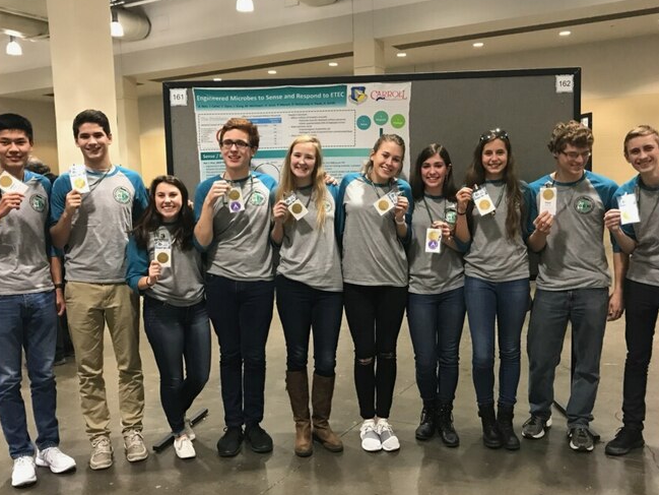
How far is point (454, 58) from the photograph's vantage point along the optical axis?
1072cm

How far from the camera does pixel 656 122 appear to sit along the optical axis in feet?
32.6

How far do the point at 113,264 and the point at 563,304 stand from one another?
7.28 ft

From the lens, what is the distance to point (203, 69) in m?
10.3

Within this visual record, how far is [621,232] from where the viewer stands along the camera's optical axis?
8.66 ft

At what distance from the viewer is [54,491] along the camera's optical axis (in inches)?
103

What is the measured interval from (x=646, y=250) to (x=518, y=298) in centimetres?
63

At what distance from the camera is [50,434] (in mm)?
2822

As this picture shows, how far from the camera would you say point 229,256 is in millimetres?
2739

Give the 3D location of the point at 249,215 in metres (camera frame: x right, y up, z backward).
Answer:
(-0.39, 0.15, -2.75)

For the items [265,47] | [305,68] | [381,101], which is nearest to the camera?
[381,101]

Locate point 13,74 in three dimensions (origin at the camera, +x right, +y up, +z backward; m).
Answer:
(-6.55, 3.58, -11.75)

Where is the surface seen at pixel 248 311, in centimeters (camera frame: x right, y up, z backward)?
(-40, -32, -277)

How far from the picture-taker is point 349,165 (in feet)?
11.2

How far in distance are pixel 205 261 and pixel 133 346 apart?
562 millimetres

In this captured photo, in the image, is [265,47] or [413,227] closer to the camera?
[413,227]

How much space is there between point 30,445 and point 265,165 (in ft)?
6.36

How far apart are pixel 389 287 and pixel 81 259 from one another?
1.49 m

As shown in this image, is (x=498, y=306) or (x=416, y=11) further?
(x=416, y=11)

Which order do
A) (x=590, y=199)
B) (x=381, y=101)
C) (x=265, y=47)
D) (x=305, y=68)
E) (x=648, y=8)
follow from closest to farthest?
(x=590, y=199) → (x=381, y=101) → (x=648, y=8) → (x=265, y=47) → (x=305, y=68)

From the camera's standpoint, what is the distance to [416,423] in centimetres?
328

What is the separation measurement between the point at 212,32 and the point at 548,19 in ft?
17.8

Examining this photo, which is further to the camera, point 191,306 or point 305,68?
point 305,68
